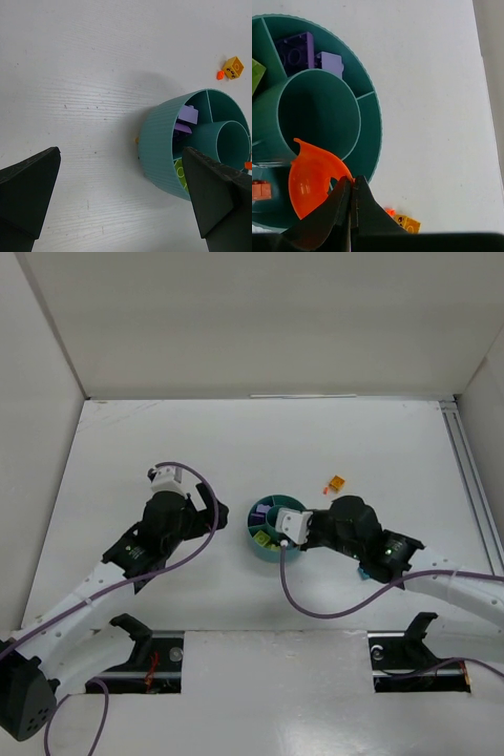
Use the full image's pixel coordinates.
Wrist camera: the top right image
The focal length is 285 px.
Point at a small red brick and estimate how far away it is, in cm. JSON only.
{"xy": [256, 190], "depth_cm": 23.2}
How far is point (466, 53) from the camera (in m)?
0.52
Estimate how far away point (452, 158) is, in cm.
46.9
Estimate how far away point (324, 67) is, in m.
0.22
